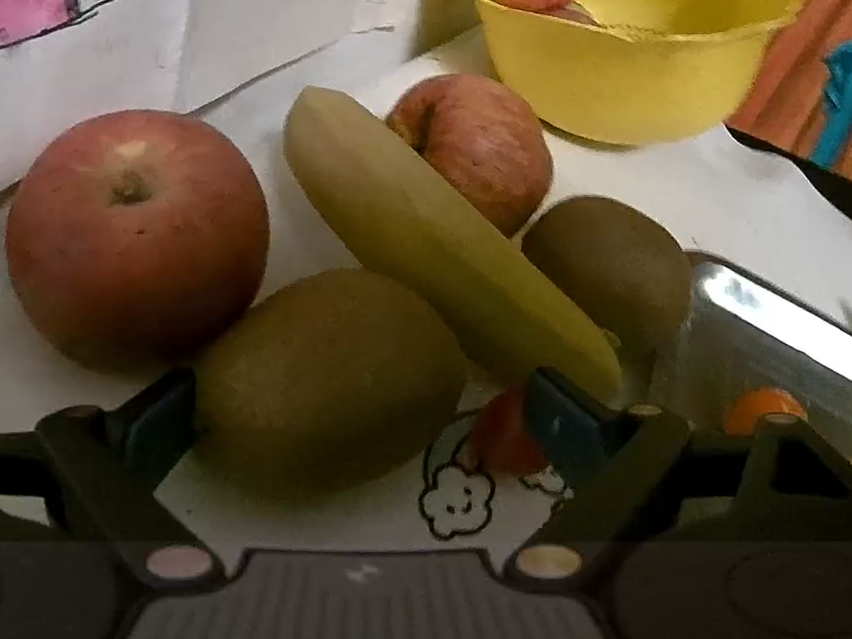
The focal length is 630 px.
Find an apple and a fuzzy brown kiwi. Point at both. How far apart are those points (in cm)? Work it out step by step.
Apple: at (135, 251), depth: about 13.1 cm
Fuzzy brown kiwi: at (330, 382), depth: about 13.1 cm
Gap in the image plane: about 5.1 cm
Depth gap = 13.1 - 13.1 = 0.0 cm
Straight-line distance = sqrt(gap in the image plane^2 + depth gap^2) = sqrt(5.1^2 + 0.0^2) = 5.1 cm
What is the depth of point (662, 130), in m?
0.312
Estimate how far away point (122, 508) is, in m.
0.069
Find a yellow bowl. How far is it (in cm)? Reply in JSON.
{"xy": [639, 39], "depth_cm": 25.4}
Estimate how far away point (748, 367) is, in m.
0.231
